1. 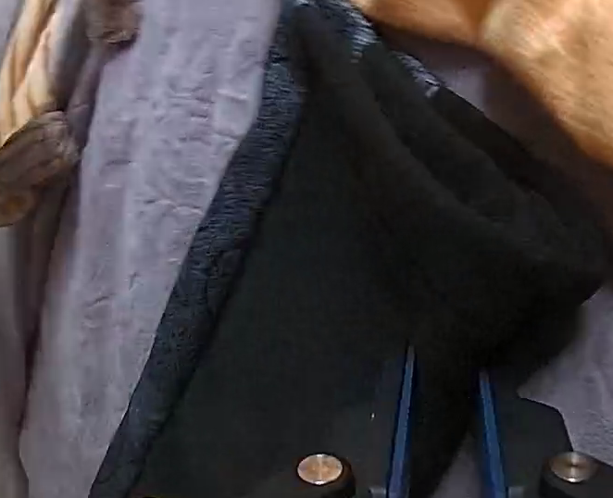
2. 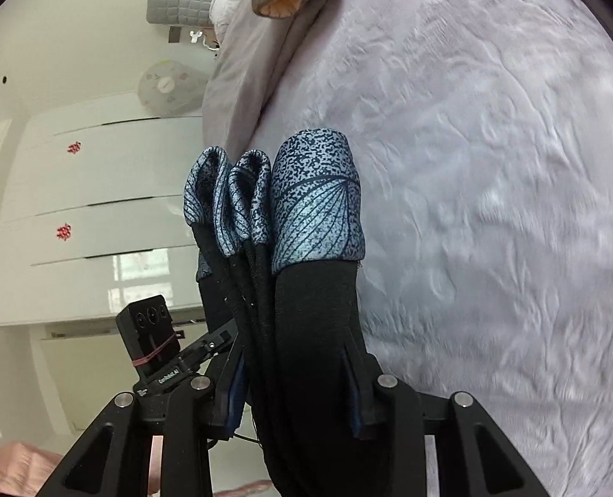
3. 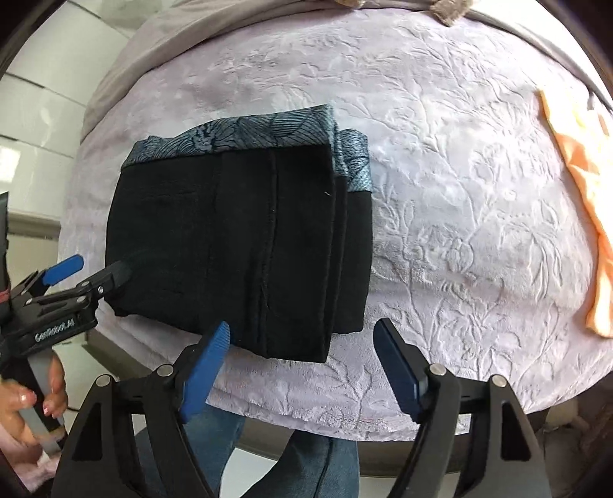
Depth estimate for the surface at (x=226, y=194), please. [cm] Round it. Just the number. 19
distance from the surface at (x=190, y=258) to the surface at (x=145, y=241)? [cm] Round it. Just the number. 7
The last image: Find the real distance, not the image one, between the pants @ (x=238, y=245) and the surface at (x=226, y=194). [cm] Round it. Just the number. 5
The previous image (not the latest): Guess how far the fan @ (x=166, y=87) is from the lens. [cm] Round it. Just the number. 150
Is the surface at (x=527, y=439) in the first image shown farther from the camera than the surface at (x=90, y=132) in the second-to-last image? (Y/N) N
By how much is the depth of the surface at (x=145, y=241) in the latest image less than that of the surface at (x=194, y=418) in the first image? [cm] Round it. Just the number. 7
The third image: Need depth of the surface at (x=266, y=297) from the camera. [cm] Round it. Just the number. 17
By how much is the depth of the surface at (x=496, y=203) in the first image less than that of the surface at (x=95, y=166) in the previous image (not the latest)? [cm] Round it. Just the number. 118
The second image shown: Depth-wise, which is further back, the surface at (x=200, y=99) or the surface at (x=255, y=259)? surface at (x=200, y=99)
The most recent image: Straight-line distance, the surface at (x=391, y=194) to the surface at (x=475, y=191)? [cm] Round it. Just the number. 9
